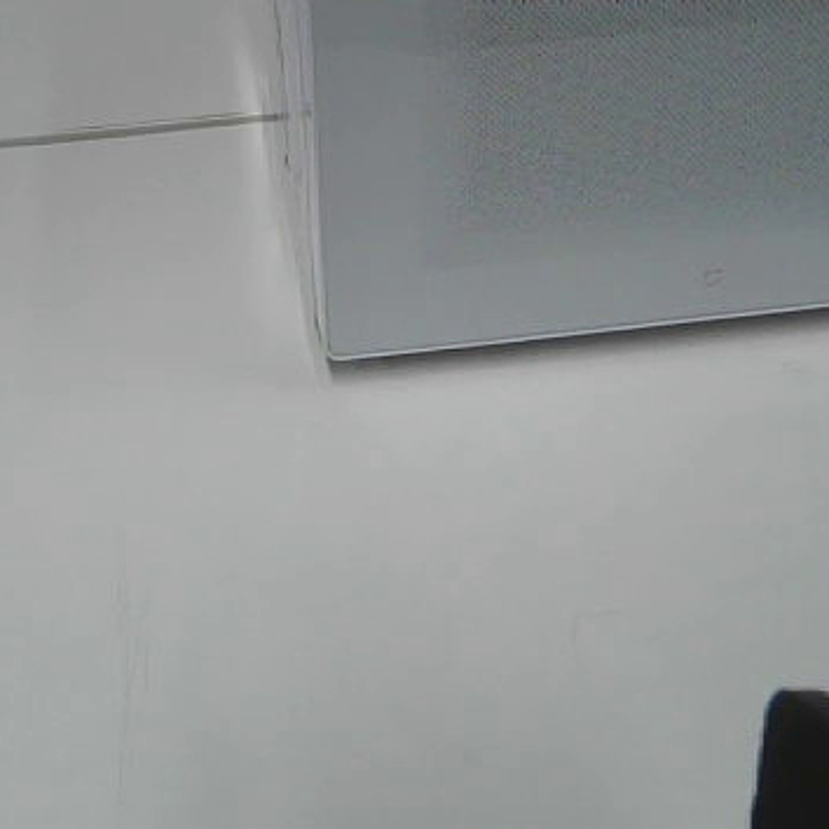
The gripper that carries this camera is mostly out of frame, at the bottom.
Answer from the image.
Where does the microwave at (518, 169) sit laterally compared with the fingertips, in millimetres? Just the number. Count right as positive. 88
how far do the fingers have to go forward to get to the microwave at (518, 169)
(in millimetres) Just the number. 375
